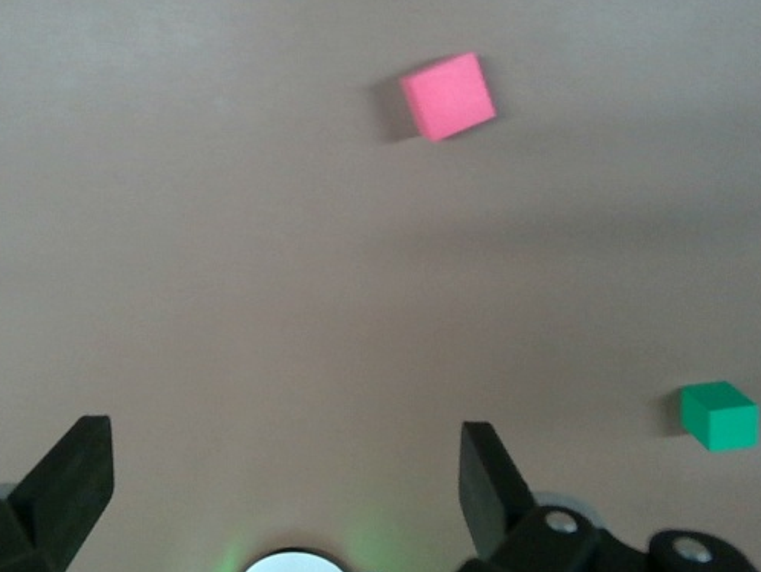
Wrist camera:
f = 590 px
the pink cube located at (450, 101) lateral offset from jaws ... Right: 12 cm
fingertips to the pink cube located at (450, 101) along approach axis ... 36 cm
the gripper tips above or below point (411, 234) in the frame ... Below
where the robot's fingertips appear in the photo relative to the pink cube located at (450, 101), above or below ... Below
